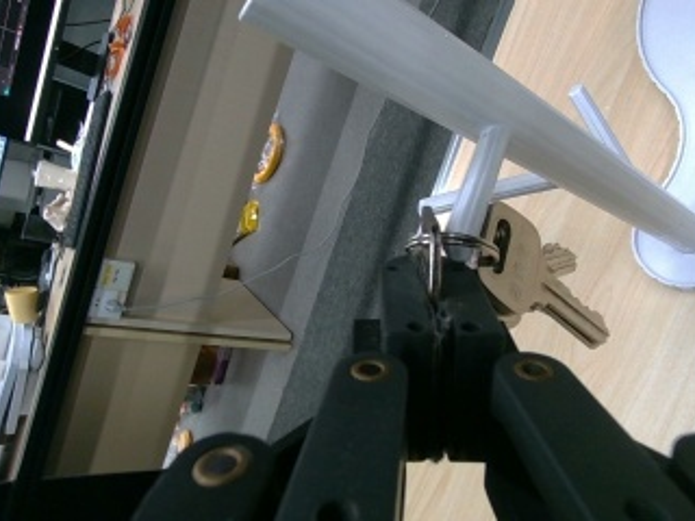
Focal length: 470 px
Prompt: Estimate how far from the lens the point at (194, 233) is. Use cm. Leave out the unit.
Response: 137

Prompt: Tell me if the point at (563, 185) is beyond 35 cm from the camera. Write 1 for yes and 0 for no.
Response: 0

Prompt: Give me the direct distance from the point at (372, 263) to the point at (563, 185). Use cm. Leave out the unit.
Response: 124

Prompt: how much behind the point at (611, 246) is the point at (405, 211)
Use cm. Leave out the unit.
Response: 104

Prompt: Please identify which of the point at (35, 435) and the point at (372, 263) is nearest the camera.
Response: point at (35, 435)

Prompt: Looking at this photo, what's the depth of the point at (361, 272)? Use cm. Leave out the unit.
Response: 143

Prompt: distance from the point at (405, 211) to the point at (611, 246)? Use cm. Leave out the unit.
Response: 105

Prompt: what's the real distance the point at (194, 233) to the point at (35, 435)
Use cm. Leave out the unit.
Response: 65

